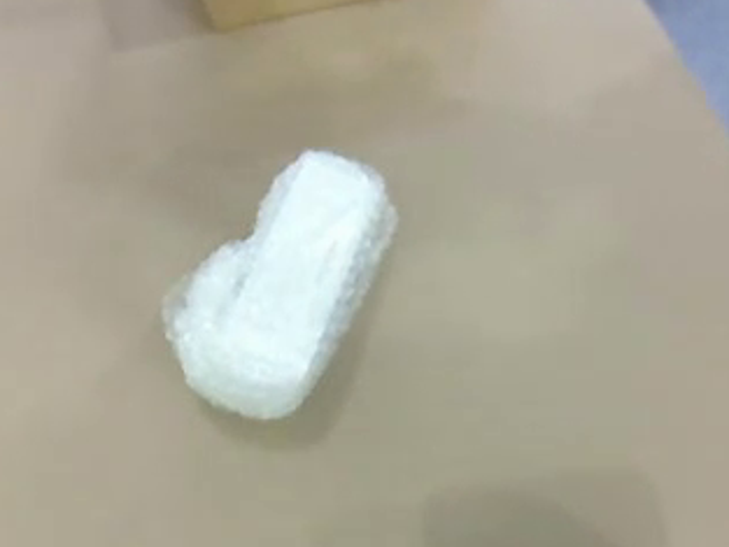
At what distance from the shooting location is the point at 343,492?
46.0 centimetres

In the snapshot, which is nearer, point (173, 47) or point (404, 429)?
point (404, 429)

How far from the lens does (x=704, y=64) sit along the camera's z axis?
1988mm

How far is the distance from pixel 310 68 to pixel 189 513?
1.132 feet

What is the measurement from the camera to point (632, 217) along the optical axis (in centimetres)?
56.5

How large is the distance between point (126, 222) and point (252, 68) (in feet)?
0.528

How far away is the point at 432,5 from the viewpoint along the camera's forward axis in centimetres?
67.5

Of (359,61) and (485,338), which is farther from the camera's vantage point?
(359,61)

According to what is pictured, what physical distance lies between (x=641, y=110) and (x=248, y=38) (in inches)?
12.07

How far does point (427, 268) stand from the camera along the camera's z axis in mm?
539

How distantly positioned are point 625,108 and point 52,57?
0.448 meters

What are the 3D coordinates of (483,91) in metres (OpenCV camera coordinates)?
(0.088, -0.136, 0.622)

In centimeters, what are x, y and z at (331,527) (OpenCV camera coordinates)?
(-1.7, 13.8, 44.9)

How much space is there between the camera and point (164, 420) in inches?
18.93

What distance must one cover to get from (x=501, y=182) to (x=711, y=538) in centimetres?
27.0

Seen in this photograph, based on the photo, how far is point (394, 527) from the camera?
0.450m

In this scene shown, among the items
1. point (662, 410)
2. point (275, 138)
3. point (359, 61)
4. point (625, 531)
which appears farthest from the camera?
point (359, 61)

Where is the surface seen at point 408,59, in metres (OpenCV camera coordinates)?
(0.034, -0.165, 0.640)

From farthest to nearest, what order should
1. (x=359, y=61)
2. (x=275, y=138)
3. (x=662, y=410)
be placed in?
(x=359, y=61), (x=275, y=138), (x=662, y=410)

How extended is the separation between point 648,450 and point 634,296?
10.5 cm

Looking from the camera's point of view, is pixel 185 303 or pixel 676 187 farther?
pixel 676 187

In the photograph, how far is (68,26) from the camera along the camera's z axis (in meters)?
0.664

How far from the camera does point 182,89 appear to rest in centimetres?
62.1
